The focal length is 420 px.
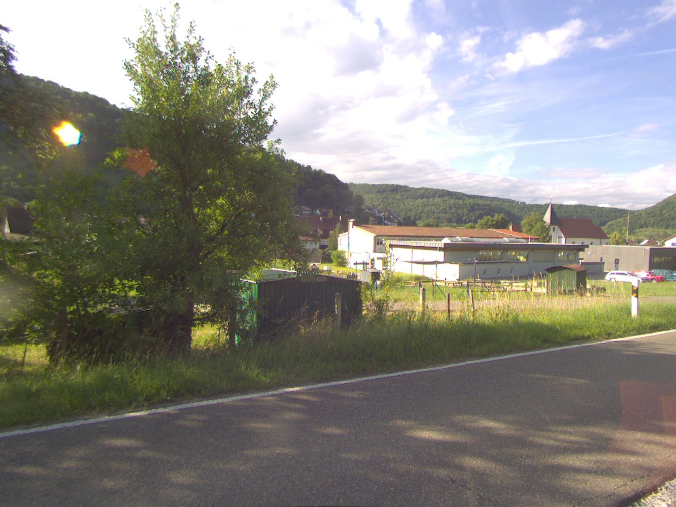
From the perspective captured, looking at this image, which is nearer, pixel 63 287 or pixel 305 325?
pixel 63 287

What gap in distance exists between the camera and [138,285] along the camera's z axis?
18.6 ft

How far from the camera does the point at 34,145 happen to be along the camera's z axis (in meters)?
7.87

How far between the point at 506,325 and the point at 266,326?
4676mm

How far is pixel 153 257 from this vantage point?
6.18 meters

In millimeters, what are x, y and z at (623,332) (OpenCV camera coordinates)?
(5883, 1561, 8673)

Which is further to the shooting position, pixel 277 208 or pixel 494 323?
pixel 494 323

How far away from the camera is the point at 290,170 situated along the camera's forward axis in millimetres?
7272

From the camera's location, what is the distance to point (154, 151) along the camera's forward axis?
5972 mm

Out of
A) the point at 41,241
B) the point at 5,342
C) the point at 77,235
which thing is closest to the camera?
the point at 77,235

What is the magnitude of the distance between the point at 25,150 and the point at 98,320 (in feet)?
12.9

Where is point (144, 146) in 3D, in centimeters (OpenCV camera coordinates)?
(-288, -152, 613)

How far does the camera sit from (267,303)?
27.9ft

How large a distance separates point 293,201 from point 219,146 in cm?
215

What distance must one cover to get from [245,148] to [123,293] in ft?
11.1

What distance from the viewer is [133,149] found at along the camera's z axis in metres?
6.26

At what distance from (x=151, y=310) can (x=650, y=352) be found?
25.9 ft

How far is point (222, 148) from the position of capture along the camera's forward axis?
611 cm

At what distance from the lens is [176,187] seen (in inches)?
252

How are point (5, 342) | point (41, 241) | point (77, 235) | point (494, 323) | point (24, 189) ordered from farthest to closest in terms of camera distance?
point (5, 342), point (494, 323), point (41, 241), point (24, 189), point (77, 235)

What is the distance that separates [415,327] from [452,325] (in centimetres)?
61

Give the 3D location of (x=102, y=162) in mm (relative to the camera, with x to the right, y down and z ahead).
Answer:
(-3597, -1335, 6306)

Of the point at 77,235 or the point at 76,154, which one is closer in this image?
the point at 77,235
